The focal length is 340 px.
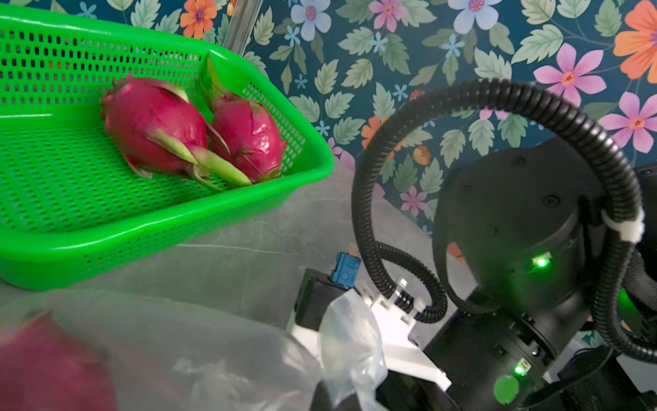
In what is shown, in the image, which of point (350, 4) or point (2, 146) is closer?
point (2, 146)

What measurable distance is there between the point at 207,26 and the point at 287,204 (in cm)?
37.5

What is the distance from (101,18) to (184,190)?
0.264 metres

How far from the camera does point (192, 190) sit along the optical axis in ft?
1.398

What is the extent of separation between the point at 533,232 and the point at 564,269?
0.097ft

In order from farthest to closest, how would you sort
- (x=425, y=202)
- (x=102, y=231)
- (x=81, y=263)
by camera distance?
1. (x=425, y=202)
2. (x=81, y=263)
3. (x=102, y=231)

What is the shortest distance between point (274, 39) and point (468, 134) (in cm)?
44.4

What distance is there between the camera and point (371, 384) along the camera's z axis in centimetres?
9.3

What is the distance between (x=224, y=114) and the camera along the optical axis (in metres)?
0.430

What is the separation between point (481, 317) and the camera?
18.6cm

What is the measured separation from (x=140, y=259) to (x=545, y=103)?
0.343 m

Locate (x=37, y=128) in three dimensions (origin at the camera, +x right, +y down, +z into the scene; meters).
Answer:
(-0.310, -0.077, 0.370)

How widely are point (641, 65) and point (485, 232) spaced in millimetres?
579

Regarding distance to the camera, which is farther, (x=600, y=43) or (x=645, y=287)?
(x=600, y=43)

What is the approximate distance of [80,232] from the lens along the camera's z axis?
0.218m

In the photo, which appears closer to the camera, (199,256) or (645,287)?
(645,287)

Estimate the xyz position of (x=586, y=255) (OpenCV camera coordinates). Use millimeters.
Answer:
(118, 21, 149)

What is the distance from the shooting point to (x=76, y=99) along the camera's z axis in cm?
40.0

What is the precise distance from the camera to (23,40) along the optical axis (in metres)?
0.334

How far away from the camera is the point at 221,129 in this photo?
16.73 inches

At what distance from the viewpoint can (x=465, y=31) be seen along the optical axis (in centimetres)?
57.7

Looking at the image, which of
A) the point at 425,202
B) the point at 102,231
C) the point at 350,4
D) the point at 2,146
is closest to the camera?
the point at 102,231

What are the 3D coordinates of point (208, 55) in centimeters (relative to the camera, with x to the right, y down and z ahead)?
(-17.1, -20.2, 49.0)
